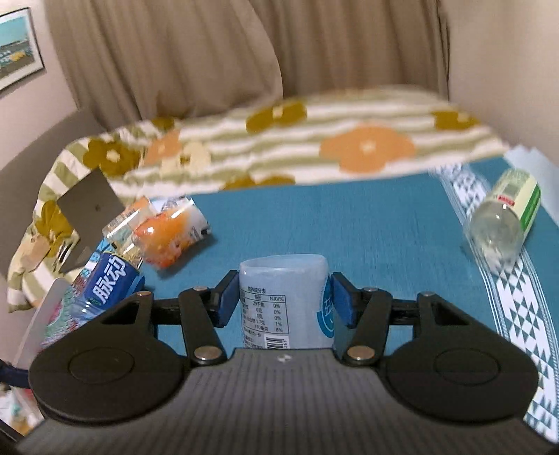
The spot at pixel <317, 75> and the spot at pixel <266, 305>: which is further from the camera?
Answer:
The spot at pixel <317, 75>
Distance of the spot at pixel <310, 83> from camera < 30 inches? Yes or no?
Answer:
No
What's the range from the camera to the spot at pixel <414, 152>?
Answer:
About 25.3 inches
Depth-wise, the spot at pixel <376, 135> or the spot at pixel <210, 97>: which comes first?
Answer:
The spot at pixel <376, 135>
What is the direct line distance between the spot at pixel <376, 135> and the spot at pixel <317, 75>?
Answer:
About 25.7 inches
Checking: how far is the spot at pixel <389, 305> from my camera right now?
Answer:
About 3.1 inches
